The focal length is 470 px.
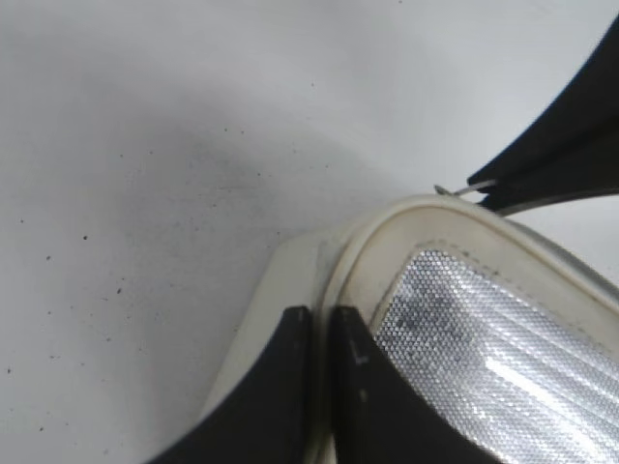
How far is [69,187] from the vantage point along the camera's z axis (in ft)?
0.81

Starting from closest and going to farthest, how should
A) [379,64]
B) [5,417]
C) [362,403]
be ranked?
1. [362,403]
2. [5,417]
3. [379,64]

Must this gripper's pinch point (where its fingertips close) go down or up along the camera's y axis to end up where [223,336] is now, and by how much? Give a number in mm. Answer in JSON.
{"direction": "down", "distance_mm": 30}

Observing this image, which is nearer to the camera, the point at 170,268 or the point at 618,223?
the point at 170,268

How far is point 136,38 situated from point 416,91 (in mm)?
162

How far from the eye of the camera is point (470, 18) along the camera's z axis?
29.8 centimetres

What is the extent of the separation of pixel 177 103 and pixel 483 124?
0.596 feet

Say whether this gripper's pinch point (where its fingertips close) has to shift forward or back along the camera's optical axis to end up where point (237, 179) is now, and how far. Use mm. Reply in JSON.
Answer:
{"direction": "forward", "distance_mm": 144}

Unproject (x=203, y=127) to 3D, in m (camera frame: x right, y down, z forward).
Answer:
(-0.058, -0.049, 0.263)

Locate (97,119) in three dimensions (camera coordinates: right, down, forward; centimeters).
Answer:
(-11.2, -5.1, 25.3)

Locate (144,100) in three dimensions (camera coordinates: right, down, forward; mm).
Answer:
(-89, -63, 258)

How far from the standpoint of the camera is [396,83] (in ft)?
0.94

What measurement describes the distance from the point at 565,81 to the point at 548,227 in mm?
94

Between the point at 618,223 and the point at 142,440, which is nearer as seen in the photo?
the point at 142,440

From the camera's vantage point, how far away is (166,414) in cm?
24.8

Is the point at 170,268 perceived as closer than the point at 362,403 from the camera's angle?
No

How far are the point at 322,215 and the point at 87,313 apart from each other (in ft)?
0.44

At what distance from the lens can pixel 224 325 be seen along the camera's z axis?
0.842 feet

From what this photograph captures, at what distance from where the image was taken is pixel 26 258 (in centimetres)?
24.2

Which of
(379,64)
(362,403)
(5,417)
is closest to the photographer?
(362,403)

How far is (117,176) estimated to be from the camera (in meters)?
0.25

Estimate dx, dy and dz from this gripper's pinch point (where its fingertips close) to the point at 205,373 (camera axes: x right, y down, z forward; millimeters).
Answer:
(-58, 48, 133)

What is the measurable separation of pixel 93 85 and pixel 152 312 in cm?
12.4

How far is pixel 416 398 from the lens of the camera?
0.08 metres

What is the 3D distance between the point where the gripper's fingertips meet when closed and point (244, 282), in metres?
0.15

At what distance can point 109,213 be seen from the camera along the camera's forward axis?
0.25 m

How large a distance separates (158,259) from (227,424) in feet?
0.64
